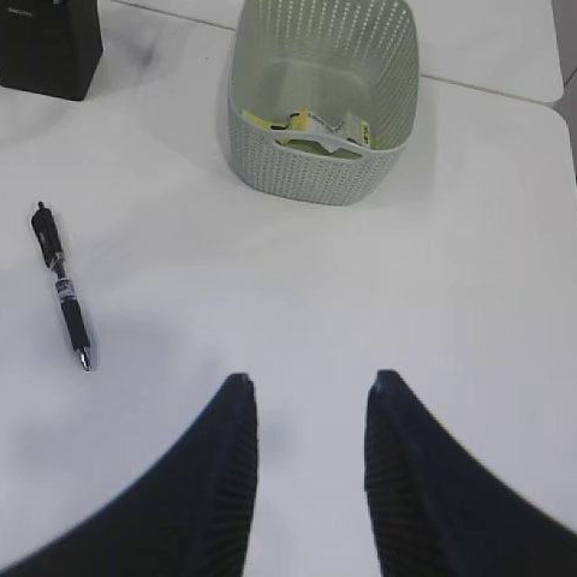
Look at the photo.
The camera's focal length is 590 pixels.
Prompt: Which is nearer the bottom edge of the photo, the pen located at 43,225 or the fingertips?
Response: the fingertips

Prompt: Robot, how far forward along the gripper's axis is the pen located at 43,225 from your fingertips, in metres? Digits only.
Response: 0.333

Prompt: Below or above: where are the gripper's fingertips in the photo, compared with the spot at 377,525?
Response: above

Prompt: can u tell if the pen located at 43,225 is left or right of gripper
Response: left

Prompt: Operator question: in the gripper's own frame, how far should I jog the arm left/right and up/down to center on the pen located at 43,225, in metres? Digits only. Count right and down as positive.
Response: [-0.197, 0.087]

